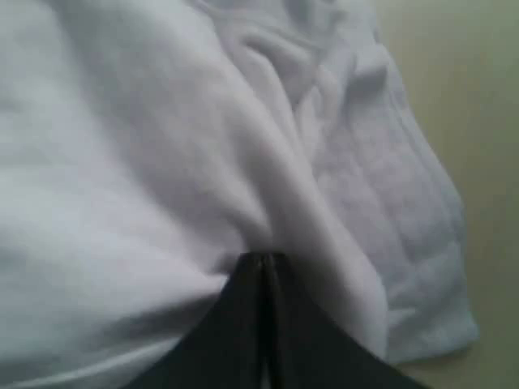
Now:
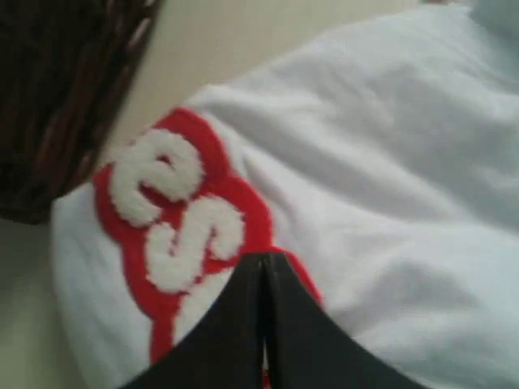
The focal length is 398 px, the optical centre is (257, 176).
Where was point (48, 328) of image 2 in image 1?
out of view
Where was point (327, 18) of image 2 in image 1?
out of view
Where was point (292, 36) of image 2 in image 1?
out of view
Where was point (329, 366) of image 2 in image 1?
on the gripper
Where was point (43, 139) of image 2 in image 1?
out of view
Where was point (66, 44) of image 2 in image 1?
out of view
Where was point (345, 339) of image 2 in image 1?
on the gripper
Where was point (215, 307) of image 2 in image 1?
on the gripper
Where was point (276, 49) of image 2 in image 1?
out of view
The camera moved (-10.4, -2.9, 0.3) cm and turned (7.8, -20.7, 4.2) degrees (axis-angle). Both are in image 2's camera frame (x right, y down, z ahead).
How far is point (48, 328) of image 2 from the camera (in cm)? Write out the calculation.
In image 1: out of view, so can't triangulate
Depth ≈ 21.6 cm
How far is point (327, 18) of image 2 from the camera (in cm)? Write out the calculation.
In image 1: out of view, so can't triangulate
Depth ≈ 24.0 cm
